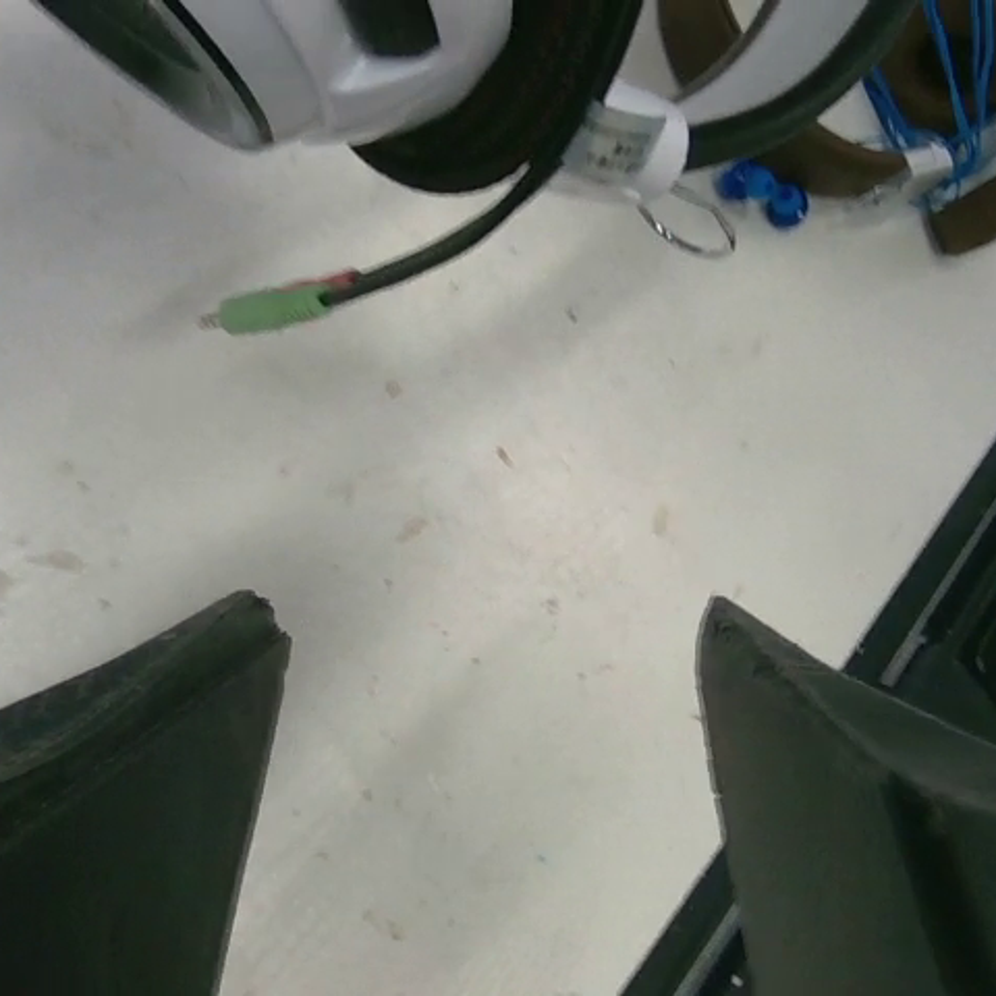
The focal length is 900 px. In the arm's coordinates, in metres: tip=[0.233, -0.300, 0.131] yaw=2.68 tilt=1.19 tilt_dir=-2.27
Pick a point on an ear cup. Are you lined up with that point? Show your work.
Ear cup: pixel (463, 150)
Going straight down, the gripper lands at: (281, 656)
Offset right in the picture: about -0.019 m (as if seen from straight overhead; perspective puts the point's pixel right of the landing spot)
Offset up in the picture: about 0.063 m
Picture right, in the arm's axes = (cos(yaw), sin(yaw)) = (cos(2.68), sin(2.68)) = (-0.895, 0.445)
Picture up, in the arm's axes = (-sin(yaw), cos(yaw)) = (-0.445, -0.895)
Move = offset right * picture right + offset up * picture up = -0.019 * (-0.895, 0.445) + 0.063 * (-0.445, -0.895) = (-0.011, -0.065) m
New position = tip + move = (0.233, -0.300) + (-0.011, -0.065) = (0.222, -0.365) m
Length of the move = sqrt((-0.011)^2 + (-0.065)^2) = 0.066 m
Lined up (within 0.02 m)? 0.066 >= 0.02, so no
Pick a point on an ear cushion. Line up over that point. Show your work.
Ear cushion: pixel (818, 160)
Going straight down, the gripper lands at: (281, 656)
Offset right in the picture: about 0.194 m
Offset up in the picture: about 0.204 m
Picture right, in the arm's axes = (cos(yaw), sin(yaw)) = (cos(2.68), sin(2.68)) = (-0.895, 0.445)
Picture up, in the arm's axes = (-sin(yaw), cos(yaw)) = (-0.445, -0.895)
Move = offset right * picture right + offset up * picture up = 0.194 * (-0.895, 0.445) + 0.204 * (-0.445, -0.895) = (-0.264, -0.096) m
New position = tip + move = (0.233, -0.300) + (-0.264, -0.096) = (-0.031, -0.396) m
Length of the move = sqrt((-0.264)^2 + (-0.096)^2) = 0.281 m
Lined up before moving (within 0.02 m)? 0.281 >= 0.02, so no
